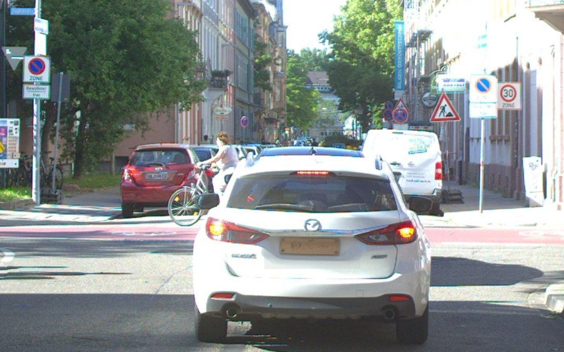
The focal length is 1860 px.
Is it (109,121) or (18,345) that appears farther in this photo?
(109,121)

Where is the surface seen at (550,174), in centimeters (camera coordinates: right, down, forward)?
(611, -3, 4216)

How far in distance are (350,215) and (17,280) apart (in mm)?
7604

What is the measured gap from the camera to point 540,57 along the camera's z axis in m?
47.7

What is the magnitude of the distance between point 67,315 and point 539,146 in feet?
105

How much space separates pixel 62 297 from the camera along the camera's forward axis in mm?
18543

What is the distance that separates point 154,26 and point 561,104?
44.8ft

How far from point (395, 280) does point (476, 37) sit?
5853 cm

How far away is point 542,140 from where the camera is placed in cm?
4704

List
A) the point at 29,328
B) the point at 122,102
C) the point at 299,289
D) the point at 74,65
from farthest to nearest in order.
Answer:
the point at 122,102 → the point at 74,65 → the point at 29,328 → the point at 299,289

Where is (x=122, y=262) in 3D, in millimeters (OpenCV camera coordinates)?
(-1931, 1040, 22667)

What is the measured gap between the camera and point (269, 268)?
13.7 m

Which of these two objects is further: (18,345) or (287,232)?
(18,345)

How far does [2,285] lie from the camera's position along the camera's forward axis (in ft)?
64.8

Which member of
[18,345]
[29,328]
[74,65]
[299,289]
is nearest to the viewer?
[299,289]

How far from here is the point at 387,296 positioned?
13.5 meters

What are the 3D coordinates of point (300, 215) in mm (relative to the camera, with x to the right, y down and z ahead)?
(137, 285, 13709)

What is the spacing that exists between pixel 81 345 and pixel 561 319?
4.71 m

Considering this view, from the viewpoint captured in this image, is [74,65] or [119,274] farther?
[74,65]

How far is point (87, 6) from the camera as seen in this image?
167ft

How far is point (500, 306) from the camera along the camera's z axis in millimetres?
18176

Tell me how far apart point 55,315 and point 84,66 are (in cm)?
3418

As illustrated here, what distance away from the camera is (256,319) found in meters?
14.2
